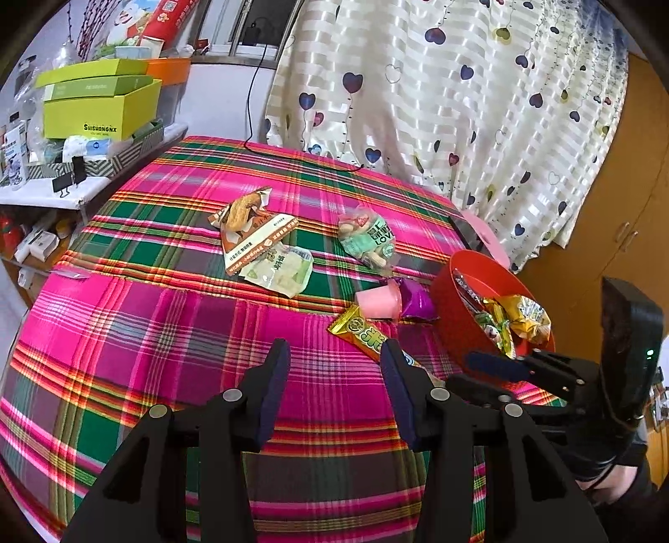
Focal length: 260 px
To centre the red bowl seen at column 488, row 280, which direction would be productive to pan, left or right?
Right
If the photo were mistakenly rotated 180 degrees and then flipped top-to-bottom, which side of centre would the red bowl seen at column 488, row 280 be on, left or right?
Left
